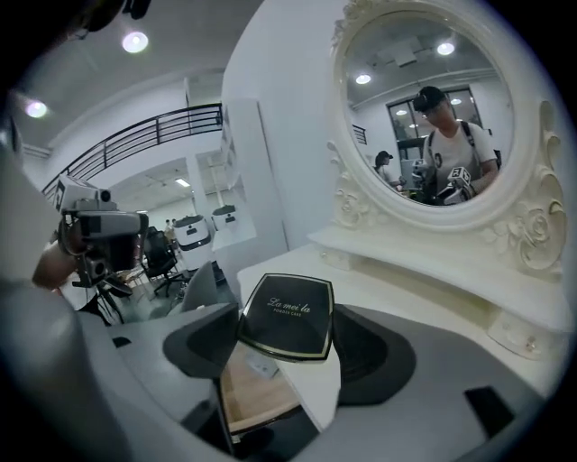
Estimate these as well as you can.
Depth estimate for point (407, 199), please. A rough figure will do. 28 centimetres
Determine the distance from point (270, 133) to point (343, 165). A rough figure will do. 76 centimetres
From this vantage point, how far off is point (343, 165)? A rough figure will do. 40 centimetres
Give me the depth of point (278, 355). A rough figure will do. 8 centimetres
Point (177, 271) vs point (411, 204): how much deeper into the scene is the first? A rough figure will do. 184 centimetres
What depth does the camera see point (270, 133) at? A rough figure will do. 85 centimetres
Say whether point (264, 144) is located less than 42 centimetres from the camera that shot this. (Y/N) N
Find the real distance, not the image one, between point (264, 144) and point (411, 204). A rough figure will do. 107 centimetres
